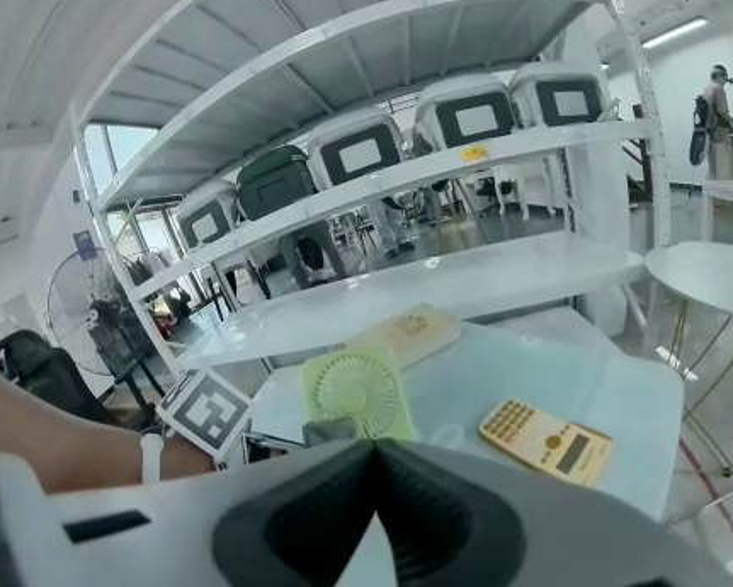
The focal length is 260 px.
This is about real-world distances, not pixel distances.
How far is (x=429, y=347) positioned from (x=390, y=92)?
3.766 feet

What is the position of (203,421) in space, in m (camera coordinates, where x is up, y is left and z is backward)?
(-0.113, 0.148, -0.193)

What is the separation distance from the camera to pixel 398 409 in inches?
11.87

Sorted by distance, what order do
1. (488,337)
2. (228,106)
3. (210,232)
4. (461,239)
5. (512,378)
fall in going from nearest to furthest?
(512,378), (488,337), (228,106), (210,232), (461,239)

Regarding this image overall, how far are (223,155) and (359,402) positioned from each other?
1.332 metres

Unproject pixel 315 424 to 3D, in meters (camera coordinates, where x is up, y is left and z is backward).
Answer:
(-0.168, 0.067, -0.301)

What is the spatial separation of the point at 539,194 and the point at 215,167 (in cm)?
373.2

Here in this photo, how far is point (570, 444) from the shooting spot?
21.0cm

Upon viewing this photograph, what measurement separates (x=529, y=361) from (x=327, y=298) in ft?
2.989

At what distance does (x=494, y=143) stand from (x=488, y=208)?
13.712 ft

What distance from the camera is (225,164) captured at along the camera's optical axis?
1.223 meters

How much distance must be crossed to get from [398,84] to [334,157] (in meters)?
0.594

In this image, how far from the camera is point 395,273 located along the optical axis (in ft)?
3.941

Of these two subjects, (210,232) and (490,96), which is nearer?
(490,96)

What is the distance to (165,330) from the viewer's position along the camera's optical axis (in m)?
3.736

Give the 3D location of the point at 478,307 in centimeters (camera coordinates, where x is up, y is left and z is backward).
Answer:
(-3.7, -32.3, -69.8)

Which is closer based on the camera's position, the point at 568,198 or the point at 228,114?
the point at 228,114

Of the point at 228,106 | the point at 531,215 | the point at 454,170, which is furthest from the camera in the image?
the point at 531,215

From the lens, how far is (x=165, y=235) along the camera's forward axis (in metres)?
3.773

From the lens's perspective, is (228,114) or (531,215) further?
(531,215)

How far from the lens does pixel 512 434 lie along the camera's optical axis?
0.843 feet

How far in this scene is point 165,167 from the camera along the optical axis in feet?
2.859

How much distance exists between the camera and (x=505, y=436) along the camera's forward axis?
259 mm
